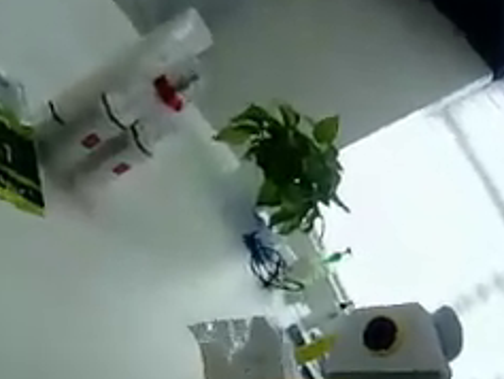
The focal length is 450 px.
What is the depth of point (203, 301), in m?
0.621
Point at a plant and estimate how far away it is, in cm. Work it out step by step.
Pixel: (292, 147)
Edges: (264, 107), (324, 205)
Size in pixels = √((324 - 264)² + (205 - 107)²) = 115 px
Real size ≈ 32.6 cm
Depth = focal length · real size / size in pixels = 450 · 32.6 / 115 = 127.6 cm
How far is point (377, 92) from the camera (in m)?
2.615
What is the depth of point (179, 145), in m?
0.989
